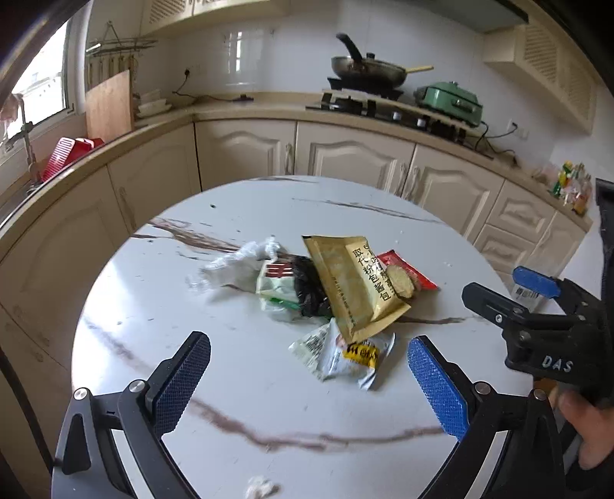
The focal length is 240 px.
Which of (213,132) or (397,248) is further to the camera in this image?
(213,132)

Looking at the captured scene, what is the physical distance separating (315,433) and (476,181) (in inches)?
41.21

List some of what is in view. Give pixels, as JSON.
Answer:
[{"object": "yellow label", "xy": [345, 354]}, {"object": "crinkled clear plastic film", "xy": [240, 261]}, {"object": "crumpled black wrapper", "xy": [309, 286]}]

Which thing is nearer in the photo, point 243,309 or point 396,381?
point 396,381

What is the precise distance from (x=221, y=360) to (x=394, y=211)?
32.3 centimetres

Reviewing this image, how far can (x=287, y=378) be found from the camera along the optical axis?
16.6 centimetres

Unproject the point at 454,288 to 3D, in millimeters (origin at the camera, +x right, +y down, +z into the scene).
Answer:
(174, 22, 244)

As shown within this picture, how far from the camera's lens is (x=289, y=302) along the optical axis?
21.3 cm

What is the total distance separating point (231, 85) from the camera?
1017 millimetres

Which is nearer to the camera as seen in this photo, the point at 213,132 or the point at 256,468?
the point at 256,468

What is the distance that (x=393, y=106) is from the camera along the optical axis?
0.75 meters

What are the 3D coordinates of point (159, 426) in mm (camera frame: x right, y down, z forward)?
(-47, 49, 52)

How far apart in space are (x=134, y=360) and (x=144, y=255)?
0.15 metres

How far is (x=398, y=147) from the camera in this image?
748mm

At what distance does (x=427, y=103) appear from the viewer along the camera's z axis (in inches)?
26.37

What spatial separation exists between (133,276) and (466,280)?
405 mm

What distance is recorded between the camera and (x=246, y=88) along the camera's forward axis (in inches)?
40.73

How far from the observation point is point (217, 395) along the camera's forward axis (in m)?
0.15
